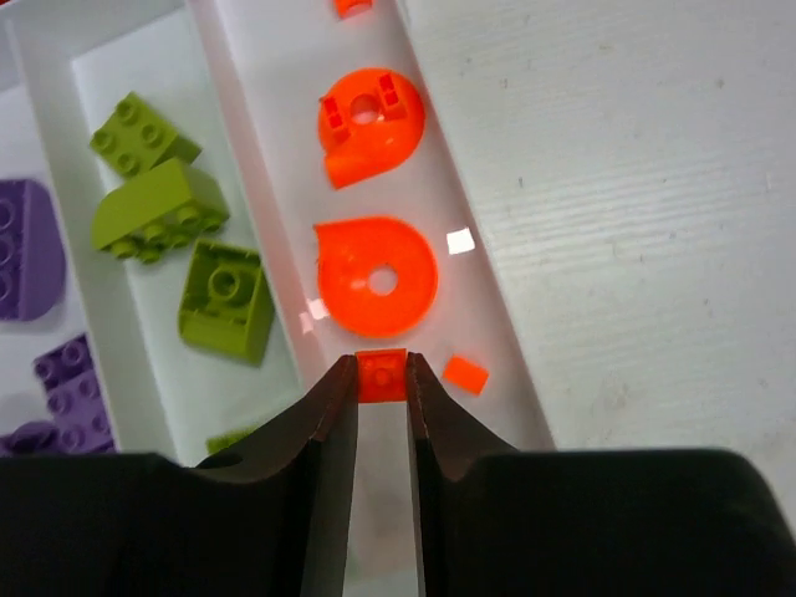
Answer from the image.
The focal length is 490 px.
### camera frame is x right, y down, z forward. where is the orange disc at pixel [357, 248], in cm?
[-1.7, -2.1, 19.5]

